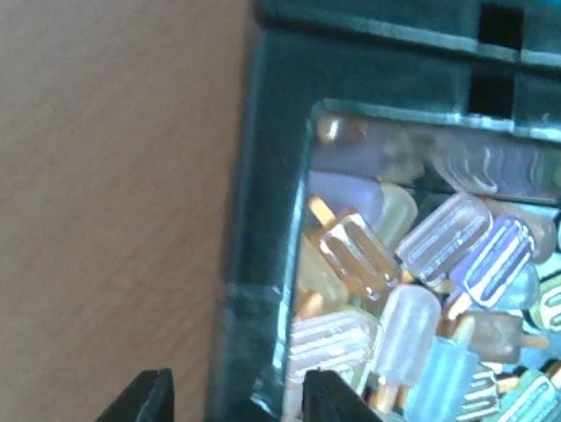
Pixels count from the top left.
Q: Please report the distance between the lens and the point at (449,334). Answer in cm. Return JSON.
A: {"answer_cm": 15.2}
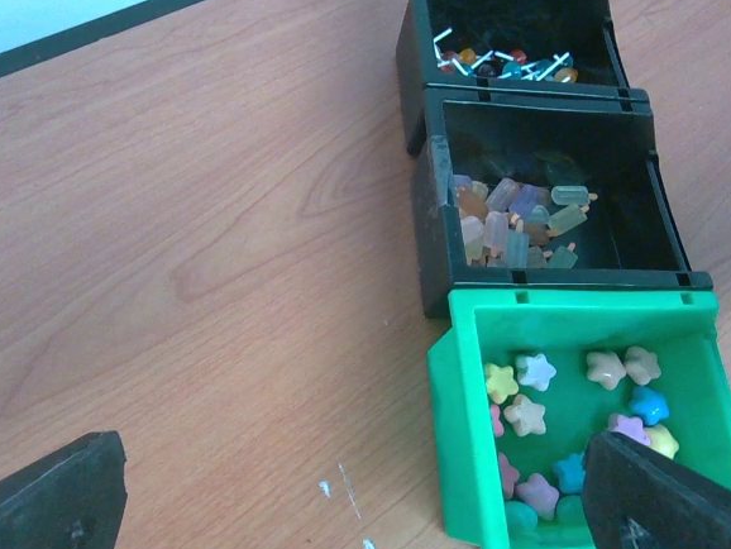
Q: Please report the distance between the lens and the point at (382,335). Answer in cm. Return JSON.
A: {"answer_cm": 29.8}
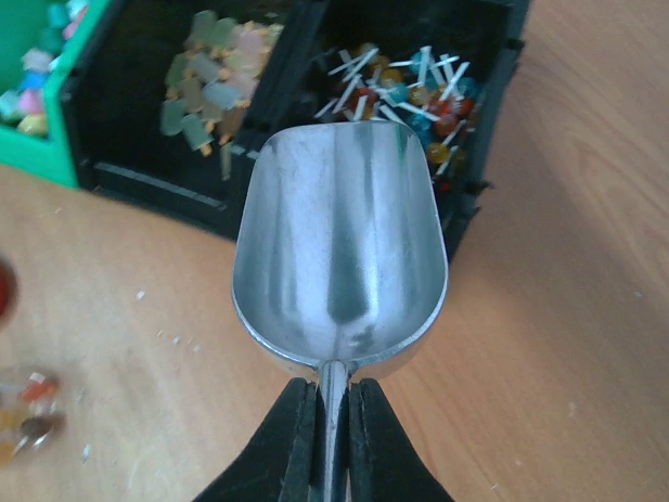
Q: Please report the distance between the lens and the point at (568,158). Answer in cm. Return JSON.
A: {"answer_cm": 29.7}
